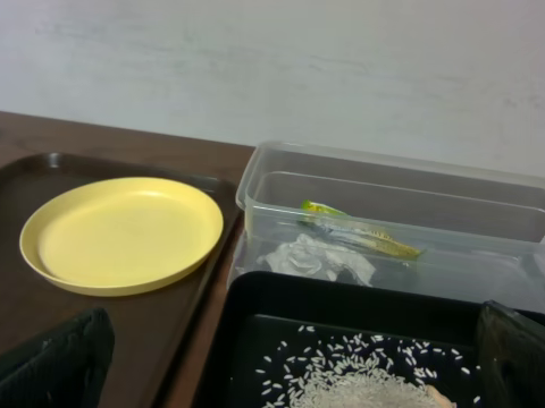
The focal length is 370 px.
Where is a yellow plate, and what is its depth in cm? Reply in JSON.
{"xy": [122, 236], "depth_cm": 37.6}
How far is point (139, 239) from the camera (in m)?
0.373
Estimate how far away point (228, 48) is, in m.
0.540
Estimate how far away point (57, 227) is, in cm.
37.1
